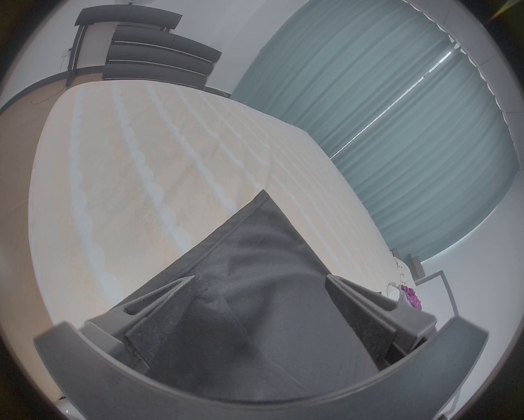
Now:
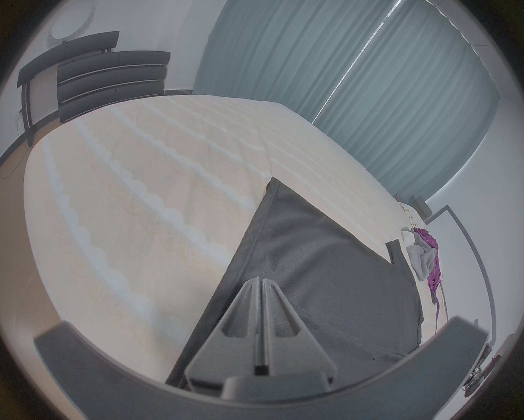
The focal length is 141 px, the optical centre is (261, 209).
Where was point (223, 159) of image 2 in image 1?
[225, 160]
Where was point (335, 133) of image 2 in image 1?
[350, 173]
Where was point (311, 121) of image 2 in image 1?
[330, 156]
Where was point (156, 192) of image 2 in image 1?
[151, 166]
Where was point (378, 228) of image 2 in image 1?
[363, 275]
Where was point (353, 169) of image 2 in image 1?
[355, 211]
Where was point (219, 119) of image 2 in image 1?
[238, 126]
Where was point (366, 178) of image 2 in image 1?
[367, 224]
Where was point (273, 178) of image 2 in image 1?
[263, 191]
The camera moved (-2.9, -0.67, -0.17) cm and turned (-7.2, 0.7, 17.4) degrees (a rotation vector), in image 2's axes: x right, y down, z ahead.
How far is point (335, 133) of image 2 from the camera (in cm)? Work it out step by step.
In image 1: (350, 173)
Lens distortion: too large to triangulate
Depth ≈ 124.9 cm
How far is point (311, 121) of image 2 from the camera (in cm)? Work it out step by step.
In image 1: (330, 156)
Lens distortion: too large to triangulate
Depth ≈ 128.7 cm
